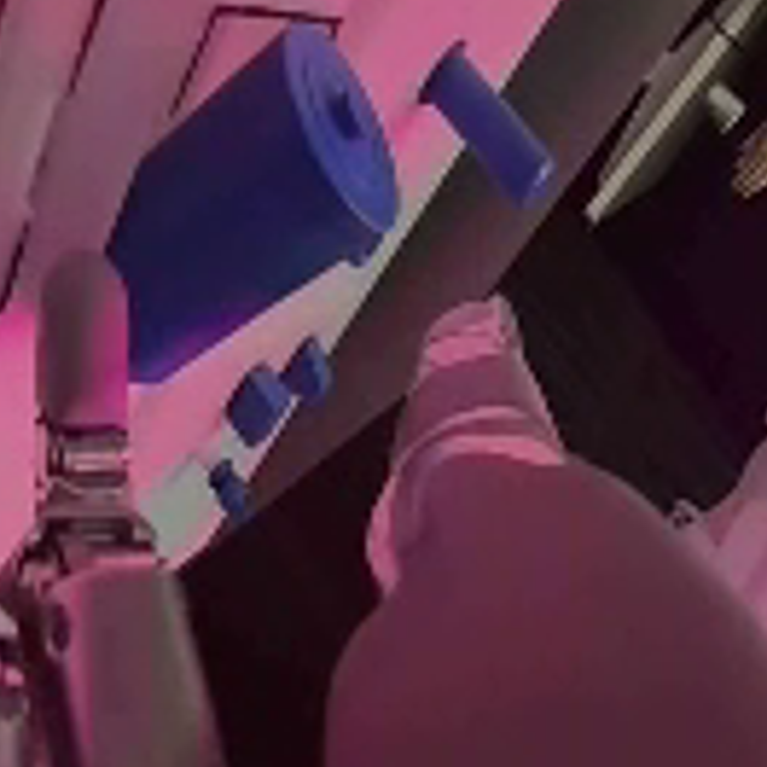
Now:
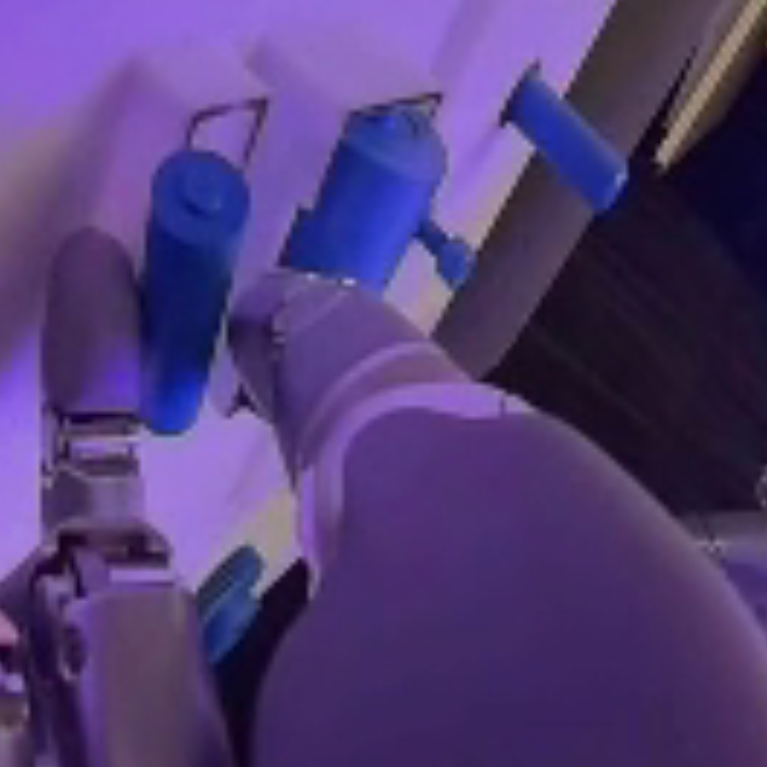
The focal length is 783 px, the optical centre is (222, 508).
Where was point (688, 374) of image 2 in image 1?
[599, 422]
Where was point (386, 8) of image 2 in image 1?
out of view
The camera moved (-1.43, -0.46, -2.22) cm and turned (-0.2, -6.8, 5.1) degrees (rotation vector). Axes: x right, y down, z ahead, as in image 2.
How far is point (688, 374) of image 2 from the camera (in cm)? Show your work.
Same point in image 1: (599, 422)
Lens distortion: too large to triangulate
Depth by eye ≈ 177.1 cm
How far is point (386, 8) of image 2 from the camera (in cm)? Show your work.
Same point in image 1: out of view, so can't triangulate
Depth by eye ≈ 15.1 cm
